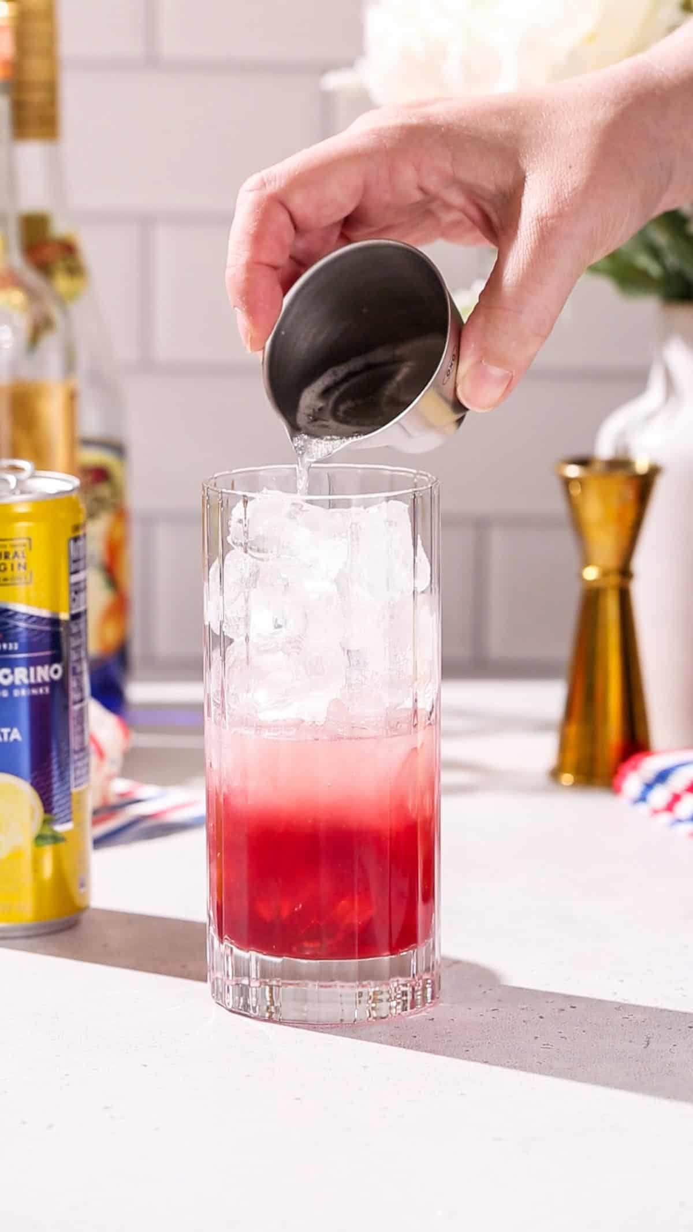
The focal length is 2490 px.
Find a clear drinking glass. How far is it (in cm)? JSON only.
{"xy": [323, 740], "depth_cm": 63.1}
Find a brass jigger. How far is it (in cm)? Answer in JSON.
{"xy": [603, 621], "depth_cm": 85.8}
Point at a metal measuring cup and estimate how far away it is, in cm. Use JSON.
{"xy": [368, 350], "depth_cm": 68.7}
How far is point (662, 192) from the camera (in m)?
0.698
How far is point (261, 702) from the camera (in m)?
0.635
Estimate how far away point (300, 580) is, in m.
0.624
